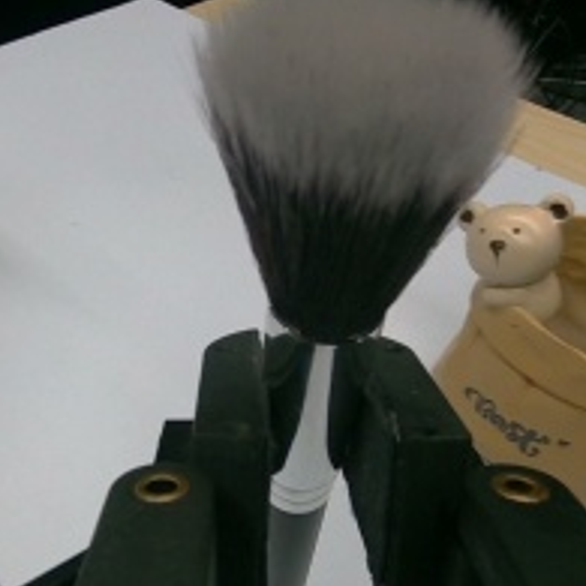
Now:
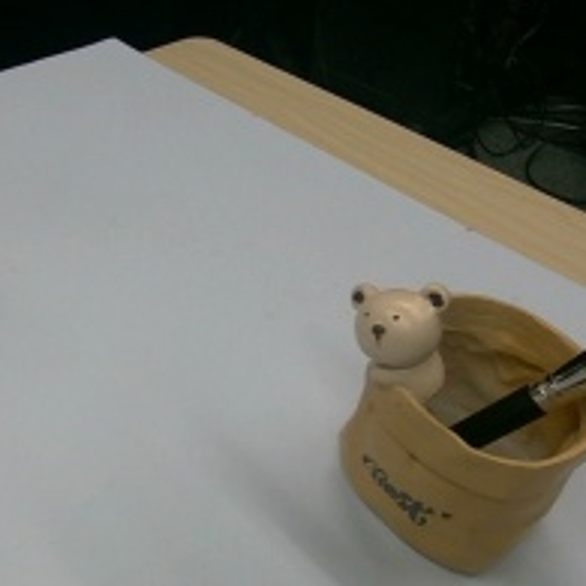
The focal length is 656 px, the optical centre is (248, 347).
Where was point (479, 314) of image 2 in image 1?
[585, 235]
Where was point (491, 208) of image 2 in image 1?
[556, 150]
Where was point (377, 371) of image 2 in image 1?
[489, 292]
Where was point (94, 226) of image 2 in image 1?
[151, 178]
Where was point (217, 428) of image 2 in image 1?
hidden
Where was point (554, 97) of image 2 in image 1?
[585, 55]
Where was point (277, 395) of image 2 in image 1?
hidden
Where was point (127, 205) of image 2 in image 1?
[183, 157]
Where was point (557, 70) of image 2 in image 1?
out of view
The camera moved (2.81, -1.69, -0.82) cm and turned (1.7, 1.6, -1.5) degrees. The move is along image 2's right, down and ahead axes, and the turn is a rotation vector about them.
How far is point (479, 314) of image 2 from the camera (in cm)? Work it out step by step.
In image 1: (585, 235)
Lens distortion: small
Without the rotation = (585, 235) rotated by (-1.7, -1.6, 1.5) degrees = (563, 265)
Shift in x = 563 − 479 = 84 px
Pixels from centre = 563 − 248 = 315 px
Depth = (focal length × move right − pixels from centre × move ahead) ÷ shift = (656 × 2.81 − 315 × (-0.82)) ÷ 84 = (1843.36 − (-258.3)) ÷ 84 = 2101.66 ÷ 84 = 25.0 cm
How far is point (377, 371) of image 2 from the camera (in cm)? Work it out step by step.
In image 1: (489, 292)
Lens distortion: small
Without the rotation = (489, 292) rotated by (-1.7, -1.6, 1.5) degrees = (469, 318)
Shift in x = 469 − 377 = 92 px
Pixels from centre = 469 − 248 = 221 px
Depth = (focal length × move right − pixels from centre × move ahead) ÷ shift = (656 × 2.81 − 221 × (-0.82)) ÷ 92 = (1843.36 − (-181.22)) ÷ 92 = 2024.58 ÷ 92 = 22.0 cm
